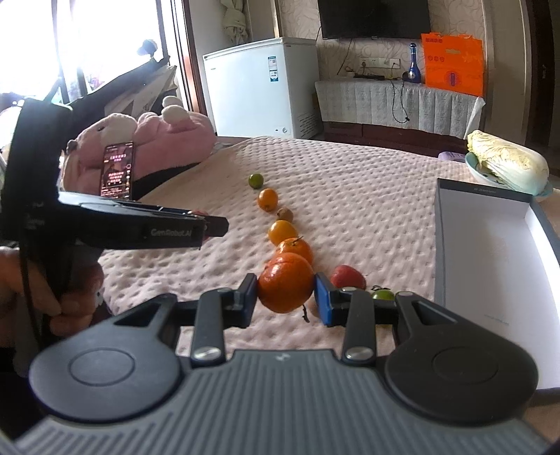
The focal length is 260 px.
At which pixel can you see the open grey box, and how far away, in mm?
[490, 245], 253 mm

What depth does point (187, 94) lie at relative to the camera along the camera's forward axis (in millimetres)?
2191

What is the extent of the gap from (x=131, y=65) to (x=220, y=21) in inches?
40.50

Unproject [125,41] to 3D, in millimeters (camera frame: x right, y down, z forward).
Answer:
(-1302, -1416, 1465)

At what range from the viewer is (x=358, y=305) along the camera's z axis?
0.273 feet

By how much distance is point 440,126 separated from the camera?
1.421 metres

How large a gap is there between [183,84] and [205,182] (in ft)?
7.098

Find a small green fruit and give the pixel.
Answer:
(383, 295)

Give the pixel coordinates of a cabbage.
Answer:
(507, 164)

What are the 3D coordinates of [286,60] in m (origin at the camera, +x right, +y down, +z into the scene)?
(0.008, -1.077, 1.584)

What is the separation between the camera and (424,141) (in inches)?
60.69

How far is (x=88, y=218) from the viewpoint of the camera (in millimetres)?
108

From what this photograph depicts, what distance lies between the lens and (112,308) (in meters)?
0.232

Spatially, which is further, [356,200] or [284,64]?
[284,64]

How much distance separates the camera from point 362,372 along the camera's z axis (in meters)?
0.049

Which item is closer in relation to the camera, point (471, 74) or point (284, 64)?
point (471, 74)

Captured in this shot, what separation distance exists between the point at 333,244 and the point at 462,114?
1596 millimetres

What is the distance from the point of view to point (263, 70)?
1.690 m

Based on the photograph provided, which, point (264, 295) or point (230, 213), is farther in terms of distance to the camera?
point (230, 213)

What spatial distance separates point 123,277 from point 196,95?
2315mm
